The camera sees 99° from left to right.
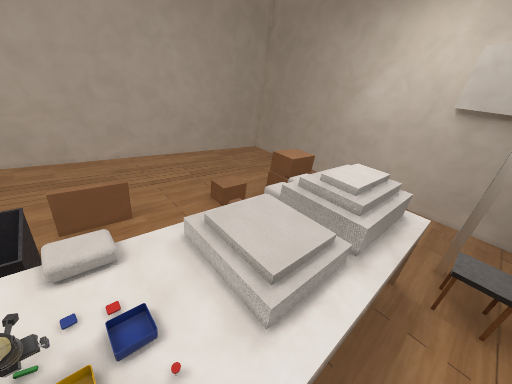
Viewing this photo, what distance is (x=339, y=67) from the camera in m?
4.521

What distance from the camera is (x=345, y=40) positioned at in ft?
14.217

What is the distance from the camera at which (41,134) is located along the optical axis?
3552 mm

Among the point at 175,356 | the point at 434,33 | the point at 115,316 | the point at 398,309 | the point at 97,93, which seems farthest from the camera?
the point at 97,93

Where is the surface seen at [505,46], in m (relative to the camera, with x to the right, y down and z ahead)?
(3.230, -1.884, 2.844)

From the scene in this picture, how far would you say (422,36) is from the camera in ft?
11.458

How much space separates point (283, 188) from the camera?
1.760m

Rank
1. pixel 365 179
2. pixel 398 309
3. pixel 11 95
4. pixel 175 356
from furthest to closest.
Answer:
pixel 11 95
pixel 398 309
pixel 365 179
pixel 175 356

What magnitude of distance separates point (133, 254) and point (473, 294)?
333.3cm

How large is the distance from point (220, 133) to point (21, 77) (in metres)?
3.608

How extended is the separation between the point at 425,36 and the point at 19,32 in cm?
592.9

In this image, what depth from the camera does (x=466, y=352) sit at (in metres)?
1.781

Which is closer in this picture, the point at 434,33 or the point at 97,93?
the point at 434,33

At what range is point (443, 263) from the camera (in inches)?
99.71

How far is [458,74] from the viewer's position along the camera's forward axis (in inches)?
129.29

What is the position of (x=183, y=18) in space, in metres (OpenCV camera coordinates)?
(-1.388, -3.322, 4.205)

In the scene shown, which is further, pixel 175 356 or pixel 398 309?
pixel 398 309

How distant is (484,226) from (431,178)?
100.2 cm

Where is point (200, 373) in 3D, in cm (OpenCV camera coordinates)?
(-18.9, 61.8, 74.8)

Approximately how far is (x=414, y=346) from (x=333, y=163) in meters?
3.823

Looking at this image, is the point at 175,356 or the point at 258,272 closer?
the point at 175,356

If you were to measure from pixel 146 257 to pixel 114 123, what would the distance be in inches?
157.28

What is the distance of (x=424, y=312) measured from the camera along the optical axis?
6.817 ft
